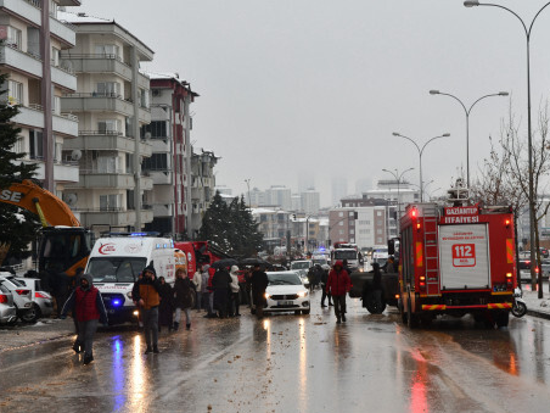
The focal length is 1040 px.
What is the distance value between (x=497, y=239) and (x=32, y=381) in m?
13.3

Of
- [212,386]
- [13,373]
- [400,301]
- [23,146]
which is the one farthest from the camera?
[23,146]

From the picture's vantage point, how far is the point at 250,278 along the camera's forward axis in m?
37.1

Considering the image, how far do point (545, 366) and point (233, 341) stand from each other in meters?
8.37

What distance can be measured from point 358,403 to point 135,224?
6017 centimetres

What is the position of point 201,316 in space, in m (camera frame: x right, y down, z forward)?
(-2.55, 3.79, 36.08)

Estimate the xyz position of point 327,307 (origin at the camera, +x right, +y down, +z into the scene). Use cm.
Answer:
(206, 393, 4058)

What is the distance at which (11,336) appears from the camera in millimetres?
25743

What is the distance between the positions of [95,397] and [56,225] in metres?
24.6

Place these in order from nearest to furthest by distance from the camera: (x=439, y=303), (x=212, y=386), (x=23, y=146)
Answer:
(x=212, y=386) → (x=439, y=303) → (x=23, y=146)

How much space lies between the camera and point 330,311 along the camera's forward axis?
3687 cm

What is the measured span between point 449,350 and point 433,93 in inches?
1489

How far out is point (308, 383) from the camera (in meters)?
14.5

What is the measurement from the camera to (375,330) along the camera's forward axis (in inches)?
1010

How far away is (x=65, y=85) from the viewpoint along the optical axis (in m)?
57.5

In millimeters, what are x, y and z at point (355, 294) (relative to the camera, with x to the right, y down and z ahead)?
(2762, 2990, 35587)

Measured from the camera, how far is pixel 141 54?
253ft

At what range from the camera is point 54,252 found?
3756cm

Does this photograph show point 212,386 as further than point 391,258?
No

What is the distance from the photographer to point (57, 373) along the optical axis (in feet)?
55.0

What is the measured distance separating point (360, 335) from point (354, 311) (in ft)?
44.2

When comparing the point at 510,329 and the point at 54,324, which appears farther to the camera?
the point at 54,324

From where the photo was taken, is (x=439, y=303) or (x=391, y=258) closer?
(x=439, y=303)
